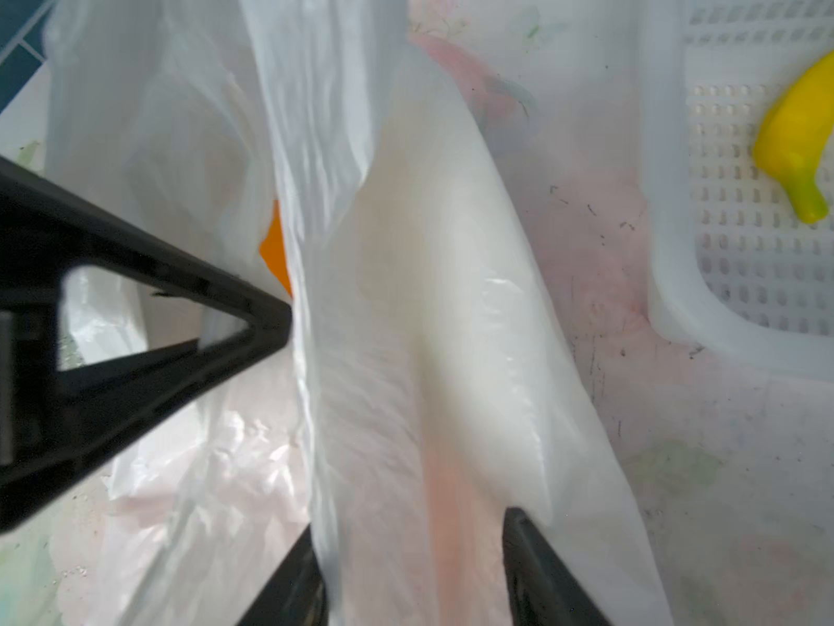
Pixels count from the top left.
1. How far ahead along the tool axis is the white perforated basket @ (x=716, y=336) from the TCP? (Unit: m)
Around 0.045 meters to go.
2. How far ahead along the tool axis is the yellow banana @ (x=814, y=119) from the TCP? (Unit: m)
Around 0.176 meters to go.
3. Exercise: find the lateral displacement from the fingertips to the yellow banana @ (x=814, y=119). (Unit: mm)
Best guess: 239 millimeters right.
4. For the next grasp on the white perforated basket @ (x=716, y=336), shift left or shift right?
For the white perforated basket @ (x=716, y=336), it's right.
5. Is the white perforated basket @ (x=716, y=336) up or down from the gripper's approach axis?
Move up.
